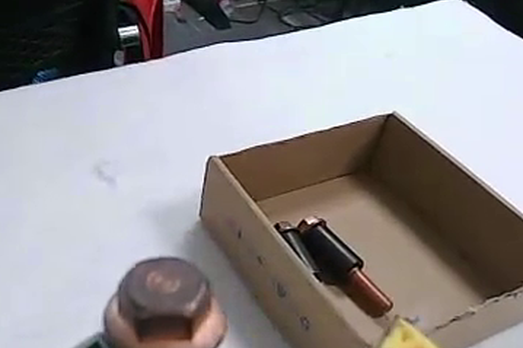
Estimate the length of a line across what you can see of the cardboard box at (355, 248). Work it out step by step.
Physical span ≈ 16.2 cm
Opposite edges: (243, 276), (514, 210)
Span in pixels = √((514 − 243)² + (276 − 210)²) = 279 px
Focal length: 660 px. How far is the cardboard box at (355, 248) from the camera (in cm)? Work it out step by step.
Depth = focal length × physical span ÷ span in pixels = 660 × 16.2 ÷ 279 = 38.3 cm
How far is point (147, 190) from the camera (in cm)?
43.7
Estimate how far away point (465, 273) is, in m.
0.405
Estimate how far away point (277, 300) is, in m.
0.351
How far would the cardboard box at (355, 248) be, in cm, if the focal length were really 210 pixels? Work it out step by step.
Depth = focal length × physical span ÷ span in pixels = 210 × 16.2 ÷ 279 = 12.2 cm
